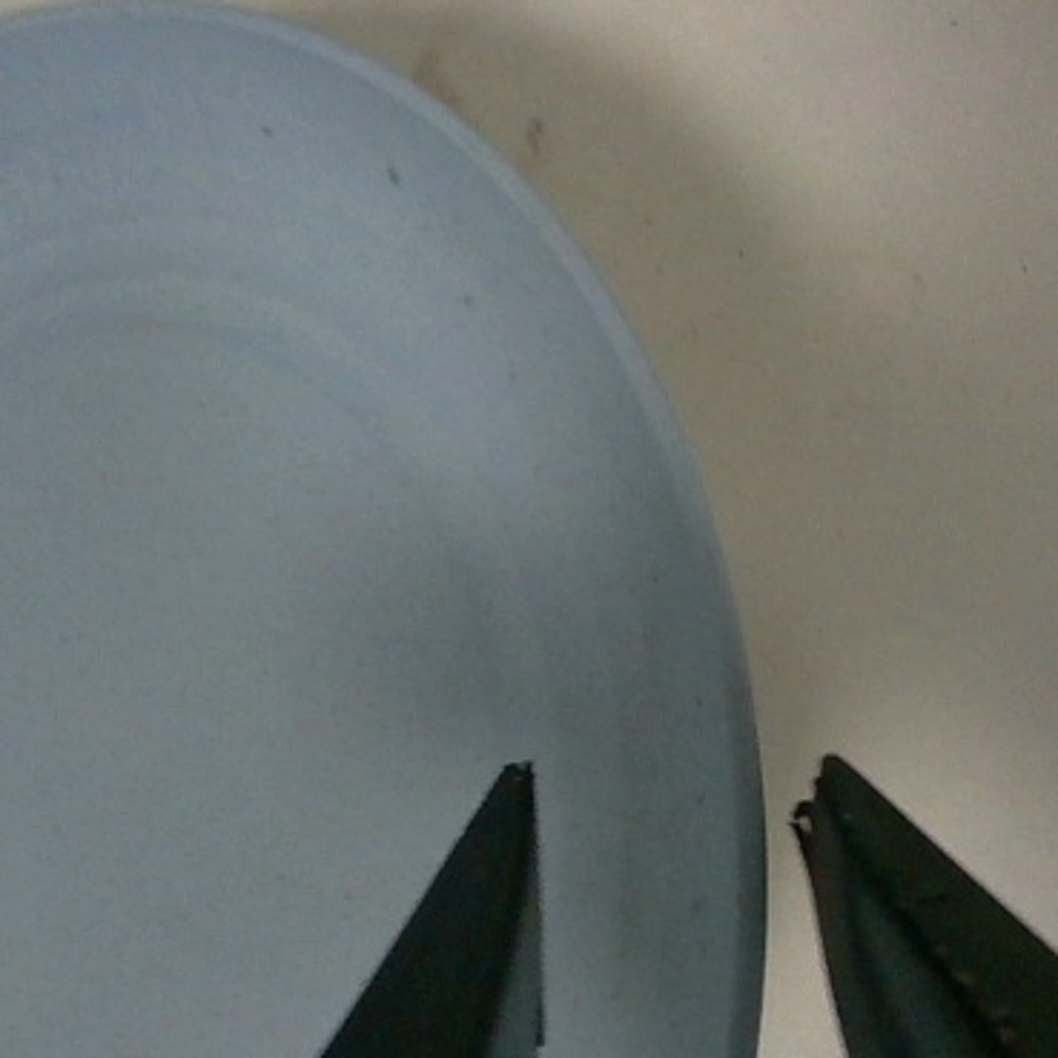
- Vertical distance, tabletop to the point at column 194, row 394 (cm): 2.0
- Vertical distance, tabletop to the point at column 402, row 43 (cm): 0.0
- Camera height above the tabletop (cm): 16.1
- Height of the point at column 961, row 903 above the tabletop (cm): 7.1
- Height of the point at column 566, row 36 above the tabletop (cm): 0.0
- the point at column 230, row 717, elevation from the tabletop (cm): 2.1
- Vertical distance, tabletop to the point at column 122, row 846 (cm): 2.1
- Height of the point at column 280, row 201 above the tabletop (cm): 2.7
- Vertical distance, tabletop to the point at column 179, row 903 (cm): 2.1
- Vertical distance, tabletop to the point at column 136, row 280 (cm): 2.3
